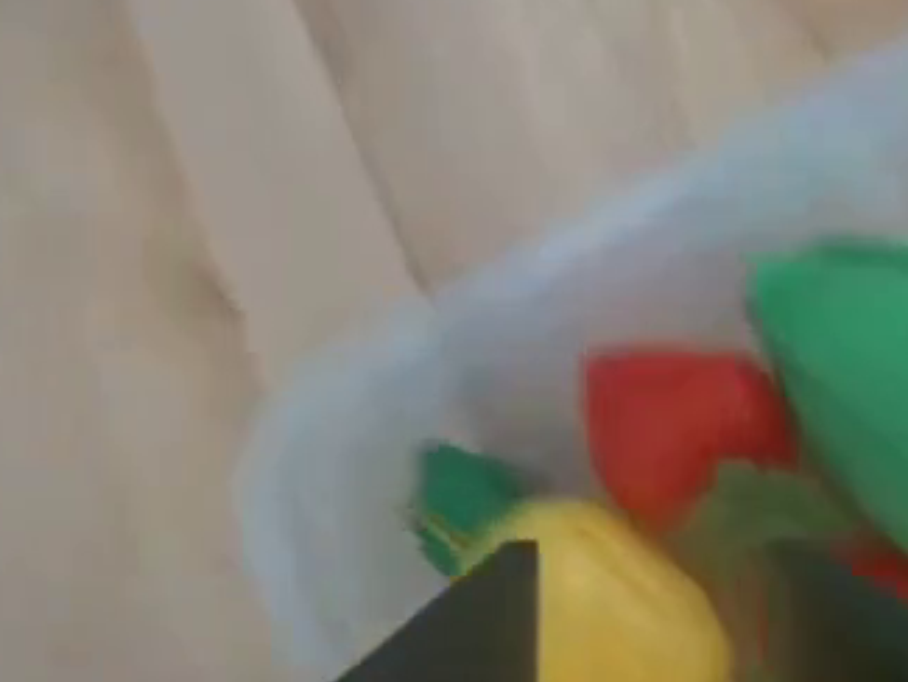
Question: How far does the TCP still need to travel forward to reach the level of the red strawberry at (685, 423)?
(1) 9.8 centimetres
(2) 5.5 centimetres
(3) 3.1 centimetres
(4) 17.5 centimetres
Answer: 2

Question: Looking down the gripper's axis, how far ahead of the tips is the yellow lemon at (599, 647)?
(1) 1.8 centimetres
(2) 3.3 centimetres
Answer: 2

